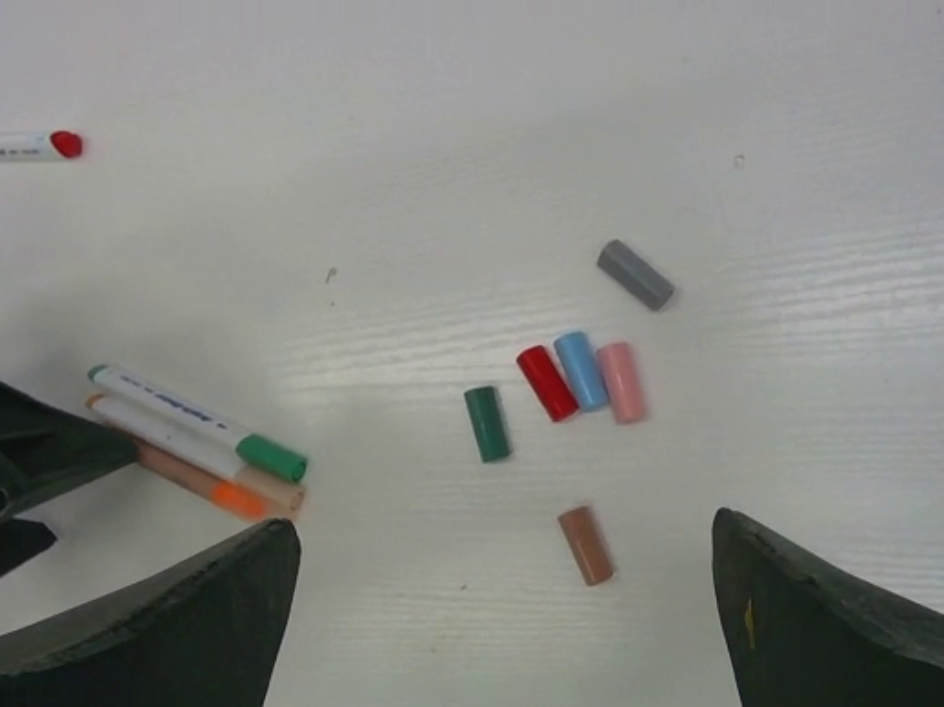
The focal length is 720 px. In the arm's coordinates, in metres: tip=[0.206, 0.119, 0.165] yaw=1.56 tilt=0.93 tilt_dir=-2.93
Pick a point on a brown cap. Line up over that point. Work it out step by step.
Brown cap: at (579, 522)
Going straight down, the gripper lands at: (617, 496)
Error right in the picture ~ -0.015 m
Error up in the picture ~ -0.010 m
Picture right, in the arm's axes = (cos(yaw), sin(yaw)) = (cos(1.56), sin(1.56)) = (0.011, 1.000)
Picture up, in the arm's axes = (-sin(yaw), cos(yaw)) = (-1.000, 0.011)
Move = error right * picture right + error up * picture up = -0.015 * (0.011, 1.000) + (-0.010) * (-1.000, 0.011) = (0.010, -0.015) m
Goal = tip + move = (0.206, 0.119) + (0.010, -0.015) = (0.216, 0.104) m
Length of the move = sqrt(0.010**2 + (-0.015)**2) = 0.018 m
Lined up before moving (within 0.02 m)? 0.018 < 0.02, so yes
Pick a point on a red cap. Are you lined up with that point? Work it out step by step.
Red cap: at (537, 364)
Going straight down, the gripper lands at: (617, 496)
Error right in the picture ~ -0.030 m
Error up in the picture ~ 0.053 m
Picture right, in the arm's axes = (cos(yaw), sin(yaw)) = (cos(1.56), sin(1.56)) = (0.011, 1.000)
Picture up, in the arm's axes = (-sin(yaw), cos(yaw)) = (-1.000, 0.011)
Move = error right * picture right + error up * picture up = -0.030 * (0.011, 1.000) + 0.053 * (-1.000, 0.011) = (-0.053, -0.029) m
Goal = tip + move = (0.206, 0.119) + (-0.053, -0.029) = (0.153, 0.090) m
Length of the move = sqrt((-0.053)**2 + (-0.029)**2) = 0.060 m
Lined up (within 0.02 m)? 0.060 >= 0.02, so no
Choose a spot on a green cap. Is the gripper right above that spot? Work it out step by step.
Green cap: at (259, 453)
Going straight down, the gripper lands at: (617, 496)
Error right in the picture ~ -0.157 m
Error up in the picture ~ 0.019 m
Picture right, in the arm's axes = (cos(yaw), sin(yaw)) = (cos(1.56), sin(1.56)) = (0.011, 1.000)
Picture up, in the arm's axes = (-sin(yaw), cos(yaw)) = (-1.000, 0.011)
Move = error right * picture right + error up * picture up = -0.157 * (0.011, 1.000) + 0.019 * (-1.000, 0.011) = (-0.021, -0.157) m
Goal = tip + move = (0.206, 0.119) + (-0.021, -0.157) = (0.185, -0.038) m
Length of the move = sqrt((-0.021)**2 + (-0.157)**2) = 0.158 m
Lined up (within 0.02 m)? 0.158 >= 0.02, so no
